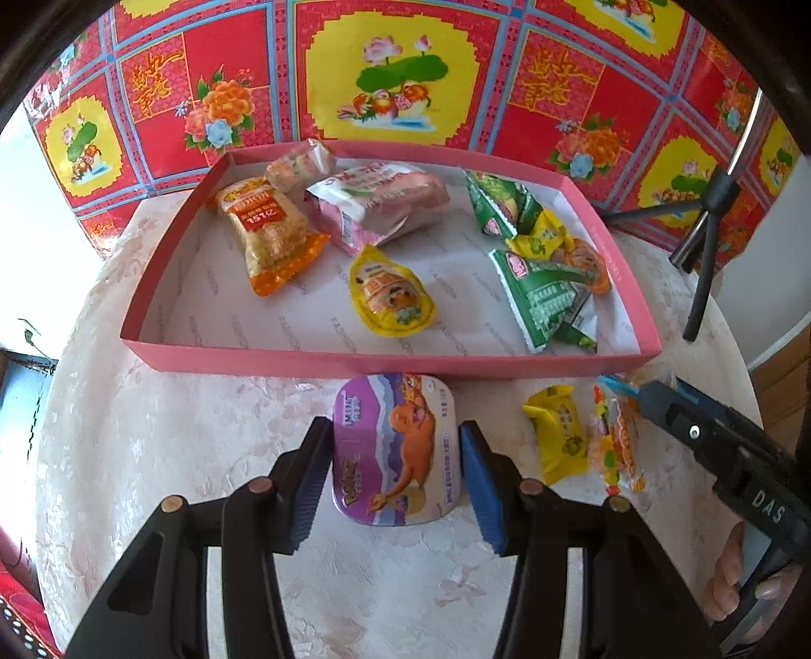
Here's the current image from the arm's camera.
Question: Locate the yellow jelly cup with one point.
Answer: [393, 297]

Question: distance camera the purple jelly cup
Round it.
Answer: Around 11 cm

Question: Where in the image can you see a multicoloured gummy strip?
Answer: [616, 441]

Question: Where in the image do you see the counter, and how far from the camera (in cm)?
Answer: [152, 456], 11 cm

